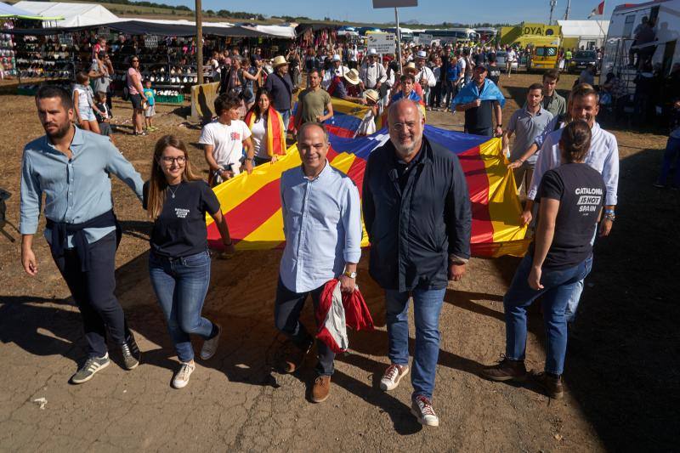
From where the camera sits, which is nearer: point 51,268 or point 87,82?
point 51,268

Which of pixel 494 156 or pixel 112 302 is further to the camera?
pixel 494 156

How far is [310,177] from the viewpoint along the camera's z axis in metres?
3.13

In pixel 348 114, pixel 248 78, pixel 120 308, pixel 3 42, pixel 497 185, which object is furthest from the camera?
pixel 3 42

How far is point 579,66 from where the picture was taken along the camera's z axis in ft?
112

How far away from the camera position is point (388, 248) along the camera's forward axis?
310 centimetres

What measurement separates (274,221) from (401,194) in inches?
82.7

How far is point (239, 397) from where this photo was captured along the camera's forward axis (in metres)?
3.54

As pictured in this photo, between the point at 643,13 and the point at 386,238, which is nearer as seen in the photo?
the point at 386,238

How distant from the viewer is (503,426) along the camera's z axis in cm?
327

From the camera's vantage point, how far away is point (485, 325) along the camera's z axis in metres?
4.47

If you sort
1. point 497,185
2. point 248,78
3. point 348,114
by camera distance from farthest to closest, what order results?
1. point 248,78
2. point 348,114
3. point 497,185

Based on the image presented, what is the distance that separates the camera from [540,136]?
5160 mm

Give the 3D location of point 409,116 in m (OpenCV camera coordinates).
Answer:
(0.40, -0.63, 2.87)

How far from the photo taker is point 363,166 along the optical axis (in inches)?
224

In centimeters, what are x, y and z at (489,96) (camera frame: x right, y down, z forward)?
(212, -185, 709)

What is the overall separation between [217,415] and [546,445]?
2.13m

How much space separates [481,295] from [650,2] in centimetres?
1626

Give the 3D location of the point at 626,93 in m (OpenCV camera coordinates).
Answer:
(9.11, -4.25, 15.93)

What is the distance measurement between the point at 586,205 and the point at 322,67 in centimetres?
2397

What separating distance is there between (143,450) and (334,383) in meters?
1.34

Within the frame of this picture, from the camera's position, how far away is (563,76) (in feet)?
103

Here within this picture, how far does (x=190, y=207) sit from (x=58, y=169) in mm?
853
